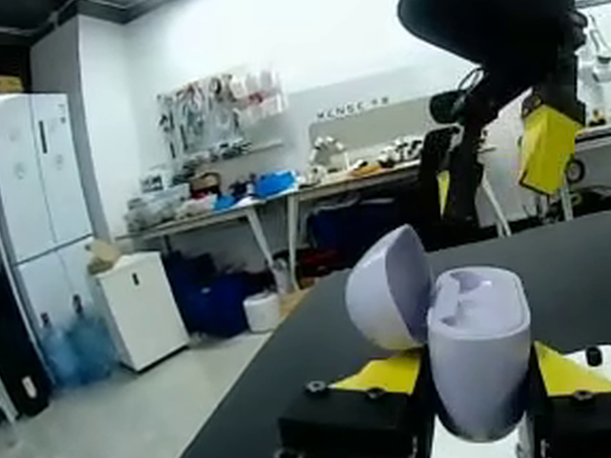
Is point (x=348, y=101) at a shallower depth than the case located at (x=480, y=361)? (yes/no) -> no
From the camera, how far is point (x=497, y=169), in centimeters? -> Depth: 285.3 centimeters.
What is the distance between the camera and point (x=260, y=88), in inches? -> The depth is 128.5 inches.
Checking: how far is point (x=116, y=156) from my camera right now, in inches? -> Point (x=116, y=156) sits about 138.9 inches away.
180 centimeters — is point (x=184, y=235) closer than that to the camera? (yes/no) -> no
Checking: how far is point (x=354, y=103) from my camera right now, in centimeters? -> 309.1 centimeters or so.
